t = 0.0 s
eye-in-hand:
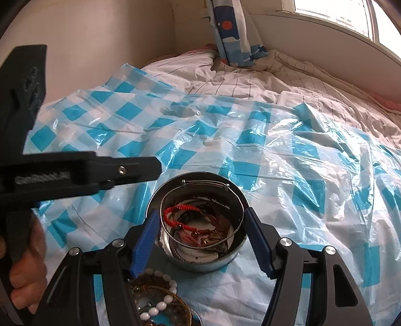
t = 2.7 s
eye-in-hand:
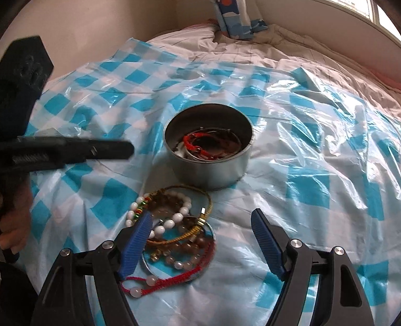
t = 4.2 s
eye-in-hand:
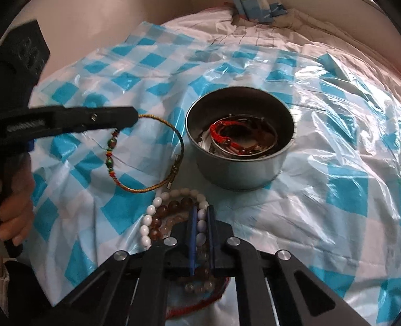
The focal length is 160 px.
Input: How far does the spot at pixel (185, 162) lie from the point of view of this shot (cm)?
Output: around 17.1 centimetres
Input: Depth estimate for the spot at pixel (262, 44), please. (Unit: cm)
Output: around 38.7 centimetres
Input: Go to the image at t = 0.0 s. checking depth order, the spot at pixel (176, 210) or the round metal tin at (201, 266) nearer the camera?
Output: the round metal tin at (201, 266)
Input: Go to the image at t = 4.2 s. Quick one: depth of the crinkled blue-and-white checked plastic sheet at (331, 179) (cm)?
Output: around 11.8 centimetres
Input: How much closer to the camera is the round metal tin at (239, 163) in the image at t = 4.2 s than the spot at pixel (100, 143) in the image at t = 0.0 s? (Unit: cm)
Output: 20.4 centimetres
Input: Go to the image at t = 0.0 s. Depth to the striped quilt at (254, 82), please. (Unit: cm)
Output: around 58.7 centimetres
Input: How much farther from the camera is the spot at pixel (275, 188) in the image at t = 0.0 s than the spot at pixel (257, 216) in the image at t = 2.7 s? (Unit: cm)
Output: 10.4 centimetres
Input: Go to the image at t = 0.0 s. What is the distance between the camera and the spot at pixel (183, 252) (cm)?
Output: around 13.8 centimetres
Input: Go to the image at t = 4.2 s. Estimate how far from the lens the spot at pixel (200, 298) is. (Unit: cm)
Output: around 8.6 centimetres
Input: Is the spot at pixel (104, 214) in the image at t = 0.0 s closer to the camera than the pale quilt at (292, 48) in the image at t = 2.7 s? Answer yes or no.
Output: yes
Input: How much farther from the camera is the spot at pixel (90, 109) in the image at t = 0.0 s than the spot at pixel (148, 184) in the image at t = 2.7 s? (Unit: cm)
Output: 16.3 centimetres
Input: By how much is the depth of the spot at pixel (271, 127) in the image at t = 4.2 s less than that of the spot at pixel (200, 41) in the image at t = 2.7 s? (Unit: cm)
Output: 41.5 centimetres
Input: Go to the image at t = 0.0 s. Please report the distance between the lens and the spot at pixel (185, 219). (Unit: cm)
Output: around 17.2 centimetres
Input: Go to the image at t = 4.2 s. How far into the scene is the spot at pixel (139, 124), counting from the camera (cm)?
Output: around 22.3 centimetres
